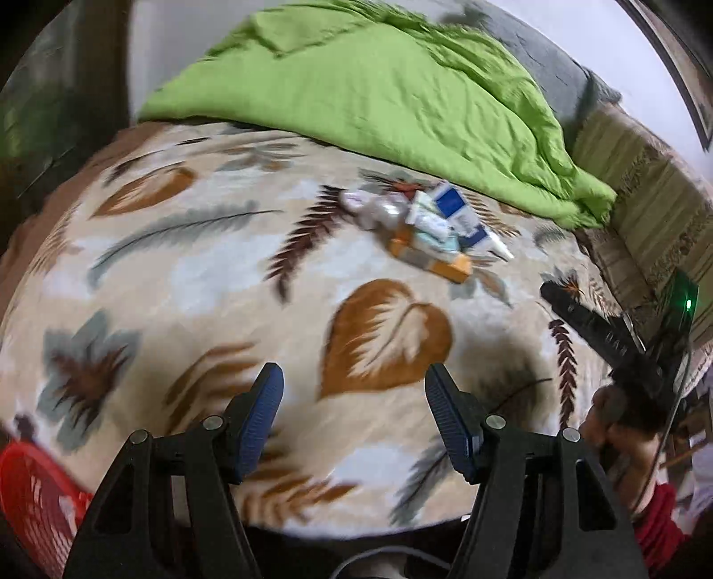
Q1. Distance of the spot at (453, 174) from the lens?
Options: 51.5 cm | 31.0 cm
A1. 51.5 cm

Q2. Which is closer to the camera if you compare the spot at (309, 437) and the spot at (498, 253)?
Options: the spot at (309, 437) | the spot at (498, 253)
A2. the spot at (309, 437)

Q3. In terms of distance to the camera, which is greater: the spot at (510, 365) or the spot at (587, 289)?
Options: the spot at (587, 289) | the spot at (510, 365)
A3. the spot at (587, 289)

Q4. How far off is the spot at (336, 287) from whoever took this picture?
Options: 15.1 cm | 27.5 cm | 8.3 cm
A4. 27.5 cm

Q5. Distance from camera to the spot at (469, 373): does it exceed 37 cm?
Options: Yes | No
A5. No

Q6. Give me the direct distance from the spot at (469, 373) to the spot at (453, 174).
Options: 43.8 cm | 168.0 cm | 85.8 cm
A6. 43.8 cm

